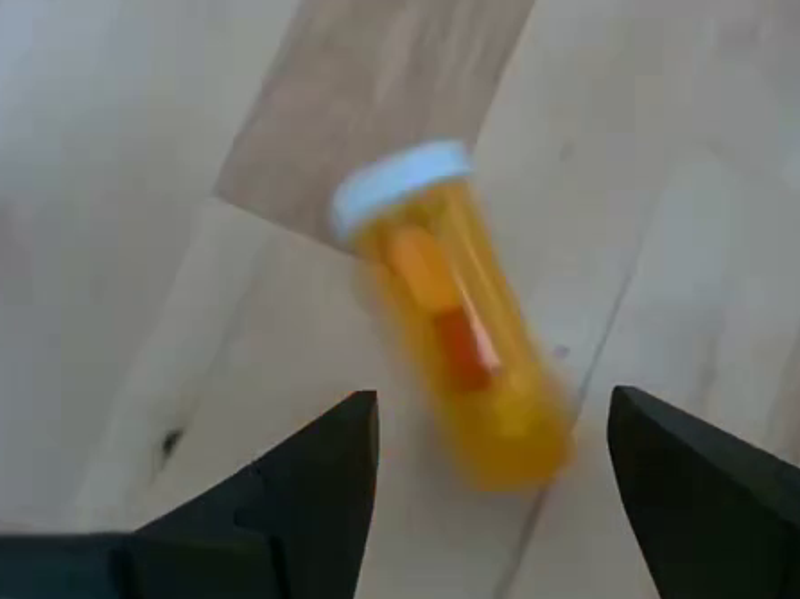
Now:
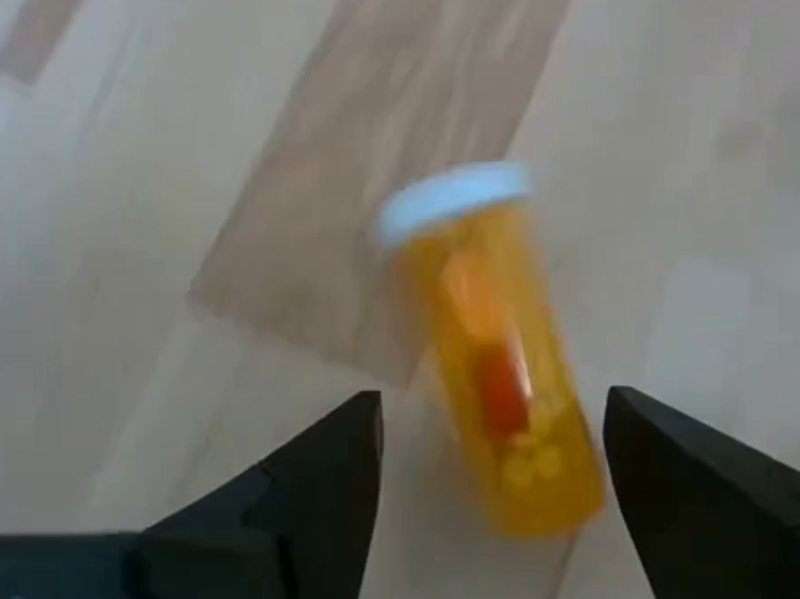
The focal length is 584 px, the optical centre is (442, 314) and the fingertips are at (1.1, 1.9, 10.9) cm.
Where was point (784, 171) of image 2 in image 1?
[786, 70]
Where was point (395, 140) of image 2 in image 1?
[404, 44]
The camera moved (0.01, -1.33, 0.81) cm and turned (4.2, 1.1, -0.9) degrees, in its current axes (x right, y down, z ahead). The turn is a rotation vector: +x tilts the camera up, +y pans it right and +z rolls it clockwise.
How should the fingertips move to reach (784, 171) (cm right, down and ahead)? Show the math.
In image 1: (786, 70)
Lens distortion: small
Corrected for the turn = (786, 70) rotated by (-4.2, -1.1, 0.9) degrees = (765, 126)
Parallax in y = 126 - 171 = -45 px
Pixels from centre = 126 - 314 = -188 px
Depth = (focal length * move down - pixels from centre * move ahead) / parallax = (584 * (-1.33) - (-188) * 0.81) / (-45) = (-776.72 - (-152.28)) / (-45) = -624.44 / (-45) = 13.9 cm
Right of the camera = (x - centre x) * depth / focal length = (784 - 442) * 13.9 / 584 = 8.1 cm
Down from the camera = (y - centre y) * depth / focal length = (171 - 314) * 13.9 / 584 = -3.4 cm
Offset = (right, down, depth) - fingertips = (8.1, -3.4, 13.9) - (1.1, 1.9, 10.9) = (7.0, -5.3, 3.0) cm
Is that point where the fingertips would close? no
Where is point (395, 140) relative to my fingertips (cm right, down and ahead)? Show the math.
In image 1: (404, 44)
Lens distortion: small
Corrected for the turn = (404, 44) rotated by (-4.2, -1.1, 0.9) degrees = (398, 93)
Parallax in y = 93 - 140 = -47 px
Pixels from centre = 93 - 314 = -221 px
Depth = (focal length * move down - pixels from centre * move ahead) / parallax = (584 * (-1.33) - (-221) * 0.81) / (-47) = (-776.72 - (-179.01)) / (-47) = -597.71 / (-47) = 12.7 cm
Right of the camera = (x - centre x) * depth / focal length = (395 - 442) * 12.7 / 584 = -1.0 cm
Down from the camera = (y - centre y) * depth / focal length = (140 - 314) * 12.7 / 584 = -3.8 cm
Offset = (right, down, depth) - fingertips = (-1.0, -3.8, 12.7) - (1.1, 1.9, 10.9) = (-2.1, -5.7, 1.8) cm
Is that point where the fingertips would close? no
